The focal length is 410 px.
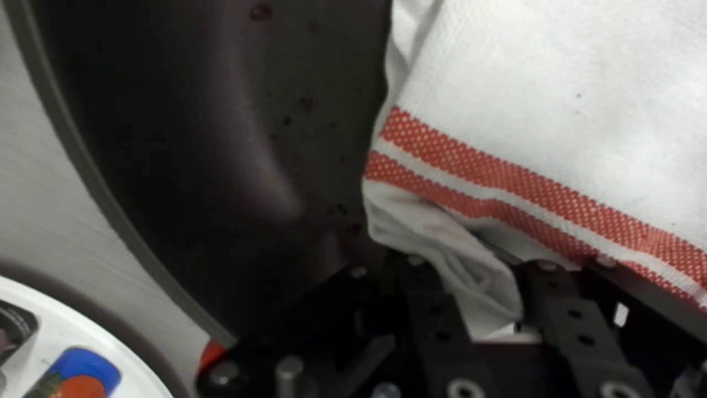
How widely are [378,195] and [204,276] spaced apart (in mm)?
68

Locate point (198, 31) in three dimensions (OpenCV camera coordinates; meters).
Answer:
(-0.052, -0.057, 0.137)

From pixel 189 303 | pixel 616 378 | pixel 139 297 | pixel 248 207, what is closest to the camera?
pixel 616 378

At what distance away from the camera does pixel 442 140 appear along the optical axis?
13.0 centimetres

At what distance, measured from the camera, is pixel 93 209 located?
0.651 ft

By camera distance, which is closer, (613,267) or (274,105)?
(613,267)

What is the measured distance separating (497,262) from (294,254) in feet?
0.279

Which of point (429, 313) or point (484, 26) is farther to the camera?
point (484, 26)

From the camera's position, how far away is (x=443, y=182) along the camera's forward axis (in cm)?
13.6

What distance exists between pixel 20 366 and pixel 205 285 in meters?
0.216

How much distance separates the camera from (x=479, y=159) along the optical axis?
0.131 metres

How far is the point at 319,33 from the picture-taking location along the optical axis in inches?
5.53

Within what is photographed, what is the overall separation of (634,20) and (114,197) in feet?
0.527

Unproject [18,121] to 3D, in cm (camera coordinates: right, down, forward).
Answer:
(-14.8, -3.5, 18.0)

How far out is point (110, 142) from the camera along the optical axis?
12.1cm

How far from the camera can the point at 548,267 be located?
0.119 m

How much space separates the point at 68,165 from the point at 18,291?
86 millimetres

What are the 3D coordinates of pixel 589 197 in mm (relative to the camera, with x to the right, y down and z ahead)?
(76, -1, 131)

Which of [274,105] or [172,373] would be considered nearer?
[274,105]

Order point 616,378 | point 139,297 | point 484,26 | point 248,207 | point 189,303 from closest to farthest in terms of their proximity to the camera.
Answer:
point 616,378 < point 484,26 < point 189,303 < point 248,207 < point 139,297

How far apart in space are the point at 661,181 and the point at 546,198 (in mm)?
35

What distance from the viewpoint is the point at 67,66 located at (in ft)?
0.354

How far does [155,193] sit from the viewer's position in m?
0.135
